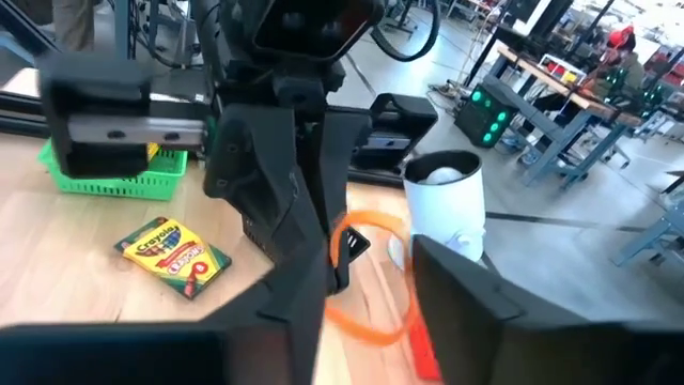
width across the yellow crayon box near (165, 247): 6.9 cm.
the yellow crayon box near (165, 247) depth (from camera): 41.1 cm.
